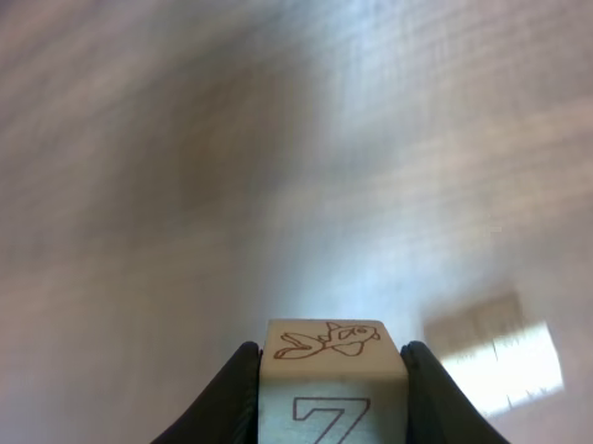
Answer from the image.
Q: What's the depth to the point at (356, 143)? Answer in a sentence.
A: As far as I can tell, the point at (356, 143) is 195 mm from the camera.
Q: Distance from the point at (155, 285) to the point at (140, 289)? Answer in a sentence.
A: In the real scene, the point at (140, 289) and the point at (155, 285) are separated by 9 mm, point to point.
Q: What's the range from the camera to the point at (155, 285)? Answer in a sentence.
A: The point at (155, 285) has a depth from the camera of 224 mm.
Q: The point at (203, 149) to the point at (451, 269), how far? Answer in a sentence.
A: The 3D distance between the point at (203, 149) and the point at (451, 269) comes to 149 mm.
Q: From the camera, how far is the point at (451, 269)? Answer in a sentence.
A: In this image, the depth of the point at (451, 269) is roughly 224 mm.
Q: 500 mm — is the point at (174, 415) closer than that to the camera?
A: yes
